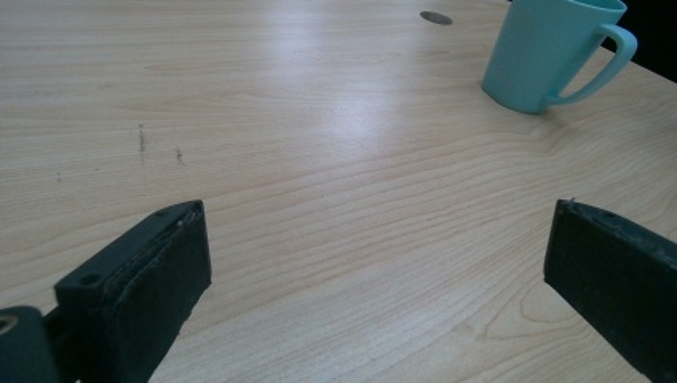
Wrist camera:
Work out how far the mug at [545, 53] is from the camera's viewpoint.
Options: 298 millimeters | 528 millimeters
Answer:
298 millimeters
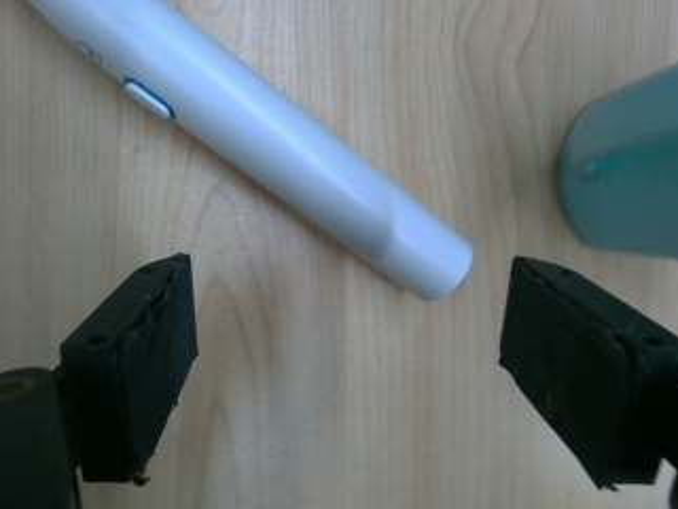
Work out how far the mug at [674, 174] is from the camera's viewpoint.
Options: 305 millimeters | 618 millimeters | 74 millimeters | 151 millimeters
Answer:
151 millimeters
